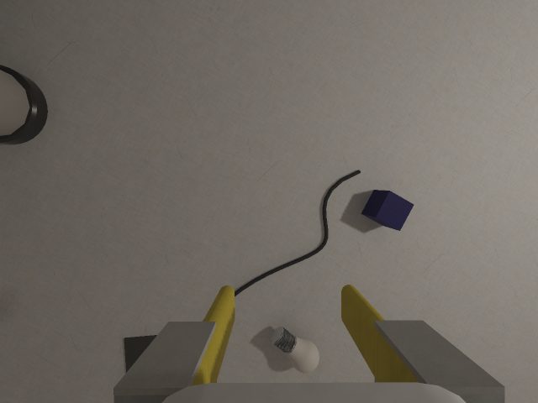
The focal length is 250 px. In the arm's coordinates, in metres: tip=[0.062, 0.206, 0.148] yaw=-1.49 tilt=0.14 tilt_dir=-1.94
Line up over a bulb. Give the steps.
Bulb: at (297, 350)
Going straight down, the gripper lands at: (257, 229)
Offset right in the image ≈ 0.050 m
Offset up in the image ≈ -0.162 m
Image right, in the arm's axes = (cos(yaw), sin(yaw)) = (cos(-1.49), sin(-1.49)) = (0.081, -0.997)
Image up, in the arm's axes = (-sin(yaw), cos(yaw)) = (0.997, 0.081)
Move = offset right × image right + offset up × image up = 0.050 × (0.081, -0.997) + (-0.162) × (0.997, 0.081) = (-0.157, -0.063) m
Target = tip + move = (0.062, 0.206) + (-0.157, -0.063) = (-0.095, 0.143) m
Distance to move = √((-0.157)² + (-0.063)²) = 0.169 m
Lined up before moving (within 0.02 m)? 0.169 ≥ 0.02, so no
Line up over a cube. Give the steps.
Cube: at (387, 209)
Going straight down, the gripper lands at: (257, 229)
Offset right in the image ≈ 0.172 m
Offset up in the image ≈ 0.030 m
Image right, in the arm's axes = (cos(yaw), sin(yaw)) = (cos(-1.49), sin(-1.49)) = (0.081, -0.997)
Image up, in the arm's axes = (-sin(yaw), cos(yaw)) = (0.997, 0.081)
Move = offset right × image right + offset up × image up = 0.172 × (0.081, -0.997) + 0.030 × (0.997, 0.081) = (0.044, -0.169) m
Target = tip + move = (0.062, 0.206) + (0.044, -0.169) = (0.106, 0.037) m
Distance to move = √(0.044² + (-0.169)²) = 0.175 m
Lined up before moving (within 0.02 m)? 0.175 ≥ 0.02, so no
